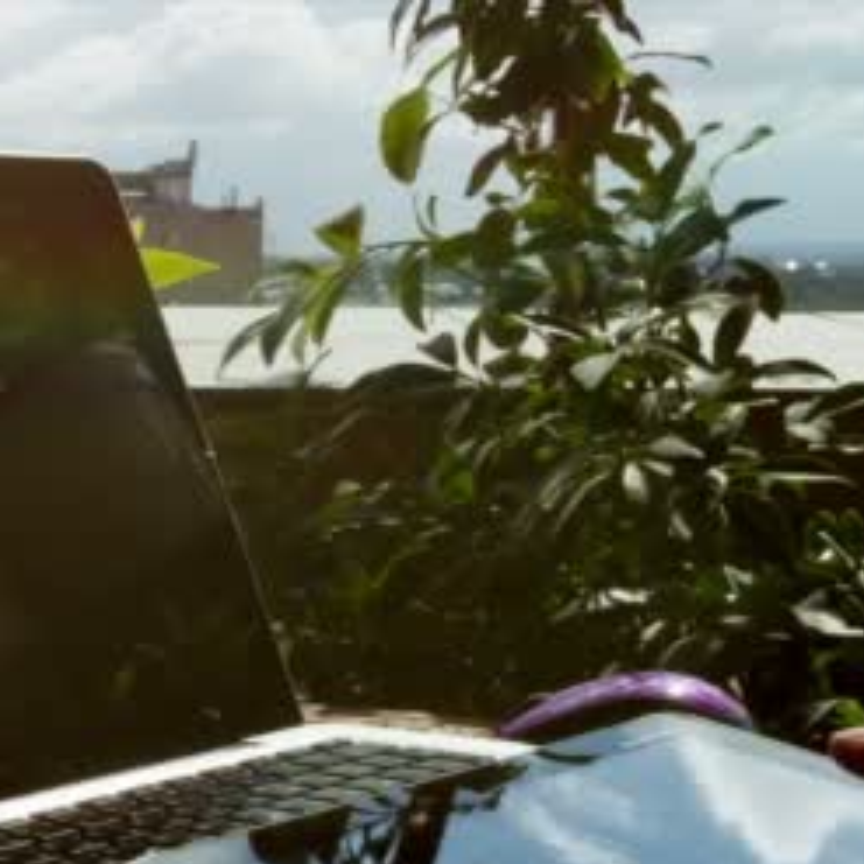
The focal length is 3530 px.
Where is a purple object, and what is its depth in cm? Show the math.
Position in the image: (624, 704)
Endpoints: (498, 729), (739, 701)
Size in pixels = sqrt((739 - 498)^2 + (729 - 701)^2) = 243 px
True size ≈ 7.0 cm
Distance from the camera = focal length * true size / size in pixels = 3530 * 7.0 / 243 = 101.7 cm
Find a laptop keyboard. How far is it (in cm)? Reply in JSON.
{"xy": [78, 855], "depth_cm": 86.5}
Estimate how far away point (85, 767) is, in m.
1.004
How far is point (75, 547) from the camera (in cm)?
104.0
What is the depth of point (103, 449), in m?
1.064
